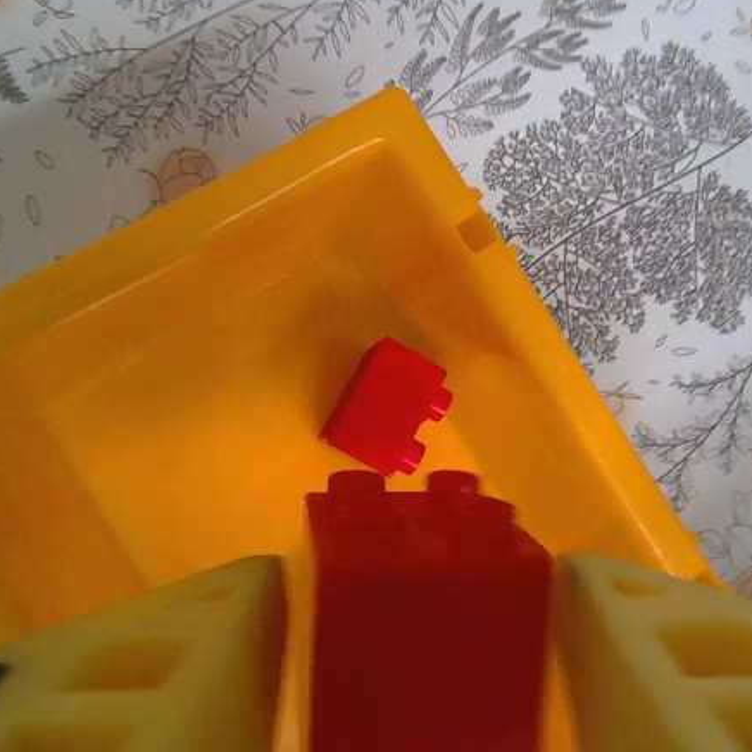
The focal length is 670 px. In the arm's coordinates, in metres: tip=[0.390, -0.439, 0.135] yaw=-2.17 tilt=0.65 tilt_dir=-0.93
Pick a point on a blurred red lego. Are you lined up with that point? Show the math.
Blurred red lego: at (432, 658)
Going straight down, the gripper lands at: (424, 584)
Error right in the image ≈ -0.001 m
Error up in the image ≈ -0.007 m
Image right, in the arm's axes = (cos(yaw), sin(yaw)) = (cos(-2.17), sin(-2.17)) = (-0.564, -0.826)
Image up, in the arm's axes = (-sin(yaw), cos(yaw)) = (0.826, -0.564)
Move = error right × image right + error up × image up = -0.001 × (-0.564, -0.826) + (-0.007) × (0.826, -0.564) = (-0.005, 0.005) m
Target = tip + move = (0.390, -0.439) + (-0.005, 0.005) = (0.385, -0.434) m
Distance to move = √((-0.005)² + 0.005²) = 0.007 m
Lined up (within 0.02 m)? 0.007 < 0.02, so yes
